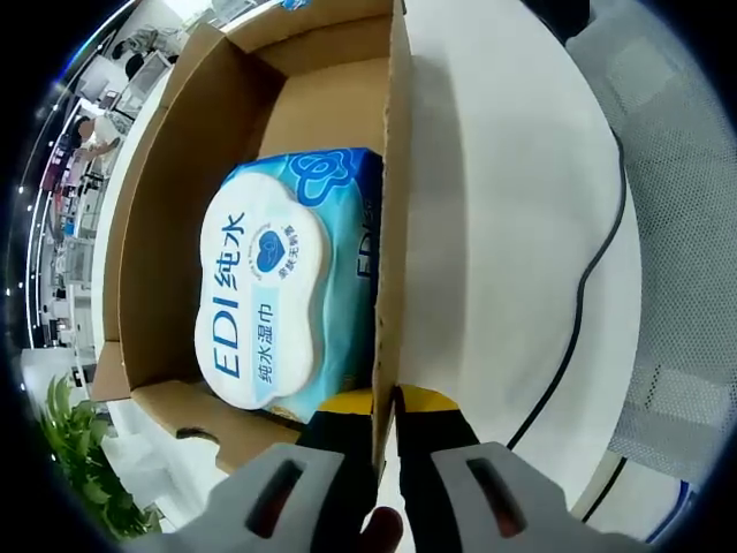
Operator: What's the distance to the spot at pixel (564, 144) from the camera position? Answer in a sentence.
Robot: It's about 11.9 centimeters away.
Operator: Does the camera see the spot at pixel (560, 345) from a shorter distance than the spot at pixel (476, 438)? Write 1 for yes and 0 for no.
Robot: 0
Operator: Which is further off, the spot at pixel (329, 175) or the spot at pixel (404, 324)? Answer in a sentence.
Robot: The spot at pixel (404, 324) is more distant.
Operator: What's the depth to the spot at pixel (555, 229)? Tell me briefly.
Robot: Looks like 12.0 centimeters.
